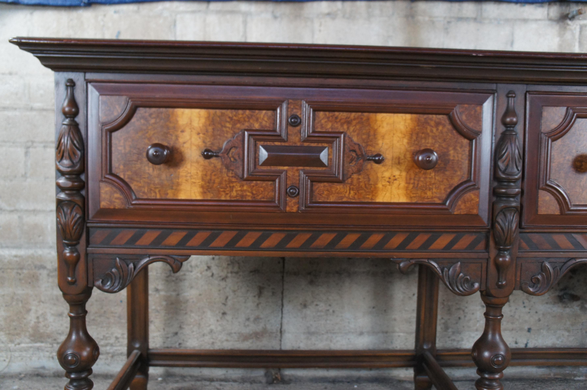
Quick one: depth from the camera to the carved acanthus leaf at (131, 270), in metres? Roughly 0.731 m from the viewpoint.
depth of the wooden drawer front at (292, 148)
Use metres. 0.719 m from the camera.
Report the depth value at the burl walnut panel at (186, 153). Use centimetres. About 71.8 cm from the camera.
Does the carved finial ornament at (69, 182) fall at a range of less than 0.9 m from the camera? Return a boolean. True
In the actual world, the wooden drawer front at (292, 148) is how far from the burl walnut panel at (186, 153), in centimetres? approx 13.7 cm
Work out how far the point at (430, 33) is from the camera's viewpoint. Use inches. Estimated at 43.1 in.
